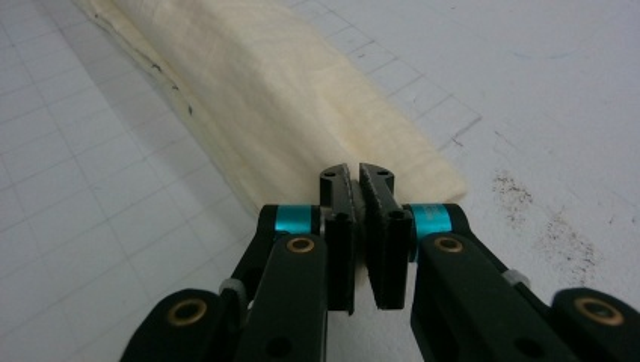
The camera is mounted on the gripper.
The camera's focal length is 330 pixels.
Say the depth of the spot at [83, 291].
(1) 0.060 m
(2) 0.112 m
2

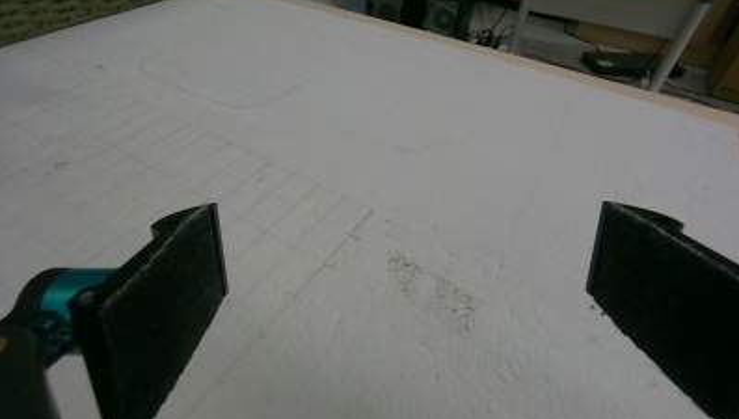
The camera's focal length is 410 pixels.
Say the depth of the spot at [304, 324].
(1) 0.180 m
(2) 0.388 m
1

